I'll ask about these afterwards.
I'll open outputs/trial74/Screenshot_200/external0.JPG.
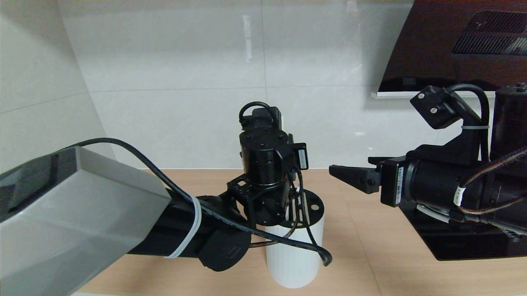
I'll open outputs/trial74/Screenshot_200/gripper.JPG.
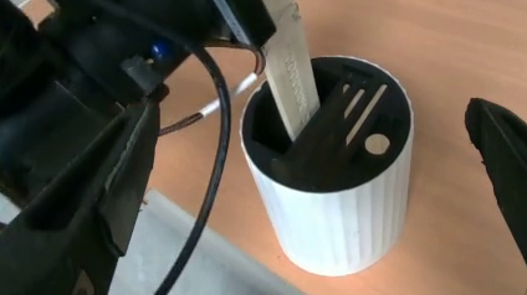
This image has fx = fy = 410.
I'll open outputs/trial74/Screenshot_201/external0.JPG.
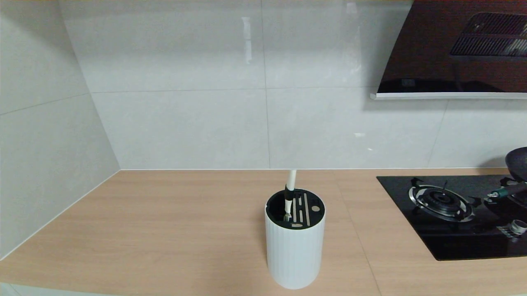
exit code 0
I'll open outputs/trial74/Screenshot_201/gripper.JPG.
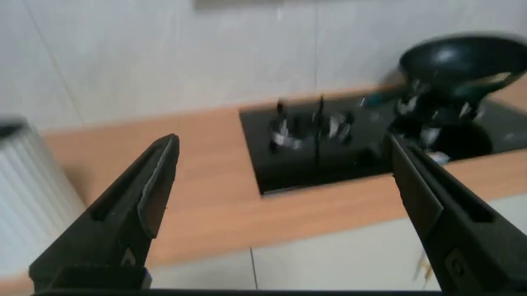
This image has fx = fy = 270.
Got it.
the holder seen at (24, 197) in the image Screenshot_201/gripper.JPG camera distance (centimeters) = 37.9
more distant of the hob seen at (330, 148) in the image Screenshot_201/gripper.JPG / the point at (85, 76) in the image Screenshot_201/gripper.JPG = point at (85, 76) in the image Screenshot_201/gripper.JPG
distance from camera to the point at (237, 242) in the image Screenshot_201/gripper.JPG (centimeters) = 43.7
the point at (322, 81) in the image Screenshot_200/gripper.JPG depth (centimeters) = 38.9
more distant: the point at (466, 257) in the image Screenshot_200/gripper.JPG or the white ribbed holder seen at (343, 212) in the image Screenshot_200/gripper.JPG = point at (466, 257) in the image Screenshot_200/gripper.JPG
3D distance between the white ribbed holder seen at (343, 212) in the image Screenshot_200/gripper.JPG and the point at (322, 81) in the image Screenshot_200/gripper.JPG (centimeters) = 12.7
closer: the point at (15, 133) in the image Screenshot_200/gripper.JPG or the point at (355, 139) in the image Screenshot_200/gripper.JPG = point at (15, 133) in the image Screenshot_200/gripper.JPG
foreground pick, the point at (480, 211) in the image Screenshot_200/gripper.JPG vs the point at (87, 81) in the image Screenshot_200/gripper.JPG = point at (87, 81) in the image Screenshot_200/gripper.JPG
